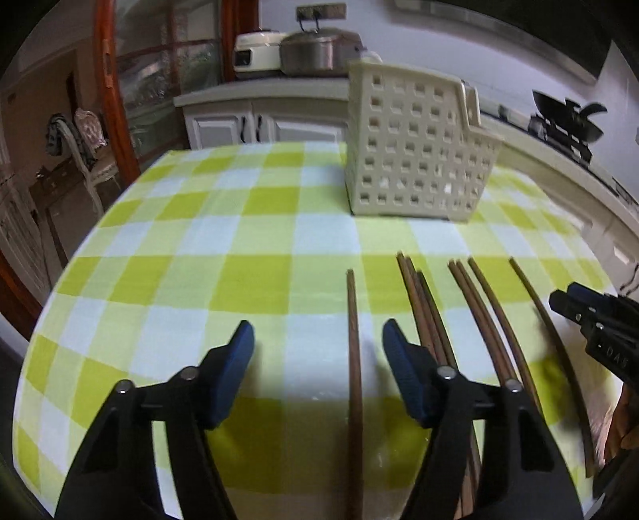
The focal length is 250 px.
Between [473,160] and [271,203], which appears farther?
[271,203]

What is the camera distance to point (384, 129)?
174 millimetres

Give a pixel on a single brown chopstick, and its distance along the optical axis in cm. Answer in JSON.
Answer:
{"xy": [354, 360], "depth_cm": 14.2}

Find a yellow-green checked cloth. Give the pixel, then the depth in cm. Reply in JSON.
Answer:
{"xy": [187, 239], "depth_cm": 21.7}

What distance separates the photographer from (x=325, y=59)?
61.5 centimetres

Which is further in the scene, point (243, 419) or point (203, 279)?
point (203, 279)

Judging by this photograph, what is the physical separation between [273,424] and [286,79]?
2.963 feet

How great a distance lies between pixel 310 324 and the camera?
0.16 m

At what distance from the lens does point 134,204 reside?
273 millimetres

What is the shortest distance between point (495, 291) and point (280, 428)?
0.20 meters

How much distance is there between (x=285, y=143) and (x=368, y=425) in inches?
16.65

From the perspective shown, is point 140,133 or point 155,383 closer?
point 155,383

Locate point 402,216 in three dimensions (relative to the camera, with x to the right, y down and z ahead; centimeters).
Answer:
(8.8, -5.0, 24.6)

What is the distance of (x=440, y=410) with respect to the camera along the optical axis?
6.1 cm

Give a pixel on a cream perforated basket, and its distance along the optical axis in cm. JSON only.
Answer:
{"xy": [415, 147], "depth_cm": 18.4}

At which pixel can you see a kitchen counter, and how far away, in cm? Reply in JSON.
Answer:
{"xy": [255, 92], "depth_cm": 57.3}

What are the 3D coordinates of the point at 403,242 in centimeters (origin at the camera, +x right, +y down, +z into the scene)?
(7.8, -2.0, 21.7)

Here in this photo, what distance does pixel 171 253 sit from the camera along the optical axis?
0.670 feet

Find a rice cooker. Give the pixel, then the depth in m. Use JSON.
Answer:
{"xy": [261, 55], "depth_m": 0.704}

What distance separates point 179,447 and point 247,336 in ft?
0.22

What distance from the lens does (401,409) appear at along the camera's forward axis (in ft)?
0.39

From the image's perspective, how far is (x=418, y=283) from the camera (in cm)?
18.0
